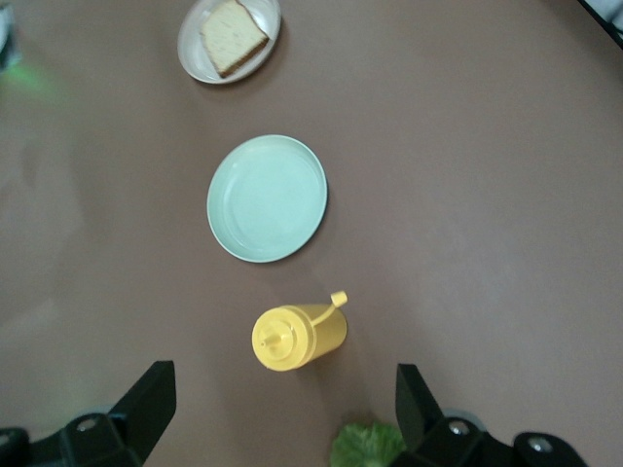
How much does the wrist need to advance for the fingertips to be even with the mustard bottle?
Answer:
approximately 19.9 centimeters
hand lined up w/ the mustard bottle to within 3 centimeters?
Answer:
no
